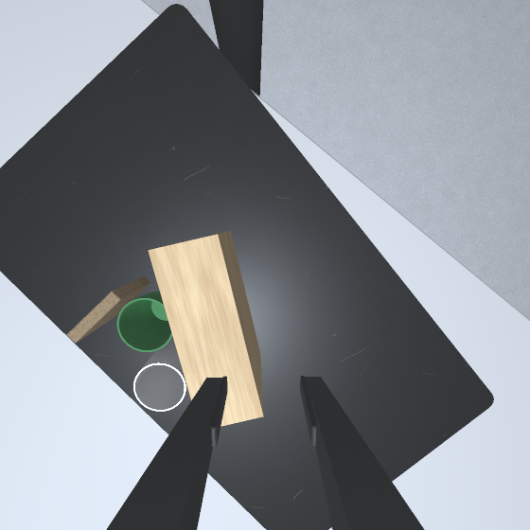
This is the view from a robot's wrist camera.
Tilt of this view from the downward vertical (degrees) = 8
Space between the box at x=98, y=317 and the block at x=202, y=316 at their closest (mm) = 57
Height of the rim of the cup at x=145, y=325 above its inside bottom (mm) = 72
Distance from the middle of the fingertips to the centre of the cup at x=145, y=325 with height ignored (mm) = 129
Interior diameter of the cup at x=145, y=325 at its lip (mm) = 57
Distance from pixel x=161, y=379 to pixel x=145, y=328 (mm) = 65
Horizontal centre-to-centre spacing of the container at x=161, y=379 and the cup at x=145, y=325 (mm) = 64
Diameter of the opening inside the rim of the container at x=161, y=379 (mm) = 51
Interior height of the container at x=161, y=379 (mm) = 91
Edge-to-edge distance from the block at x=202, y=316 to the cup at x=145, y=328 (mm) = 15
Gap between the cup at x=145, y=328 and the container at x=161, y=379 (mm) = 6
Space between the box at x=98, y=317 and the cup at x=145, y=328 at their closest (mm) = 6
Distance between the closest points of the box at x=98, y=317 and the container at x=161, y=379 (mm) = 66
